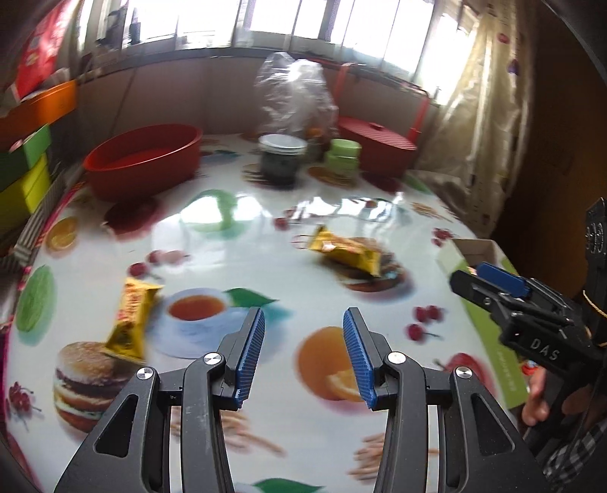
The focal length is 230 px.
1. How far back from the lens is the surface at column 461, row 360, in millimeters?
around 186 mm
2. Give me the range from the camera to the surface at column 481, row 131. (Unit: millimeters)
around 498 mm
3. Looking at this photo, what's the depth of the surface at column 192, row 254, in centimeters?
around 22 cm
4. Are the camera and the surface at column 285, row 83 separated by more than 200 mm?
yes
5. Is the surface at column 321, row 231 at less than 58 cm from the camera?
yes
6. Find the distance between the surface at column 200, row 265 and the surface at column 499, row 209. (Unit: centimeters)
around 87 cm
